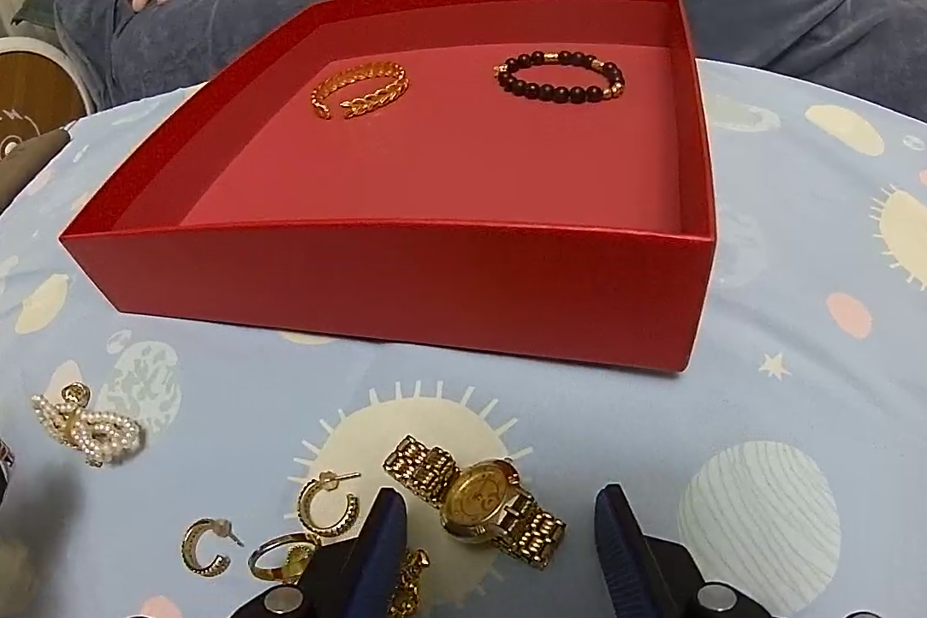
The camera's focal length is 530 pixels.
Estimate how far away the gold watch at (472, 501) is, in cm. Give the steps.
Real size ≈ 2.1 cm
Opposite edges: (458, 538), (488, 459)
Apparent size = √((488 − 458)² + (538 − 459)²) = 85 px
Distance from the camera = focal length × real size ÷ apparent size = 530 × 2.1 ÷ 85 = 13.1 cm
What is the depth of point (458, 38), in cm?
29.0
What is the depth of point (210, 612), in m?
0.120
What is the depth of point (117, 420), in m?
0.155
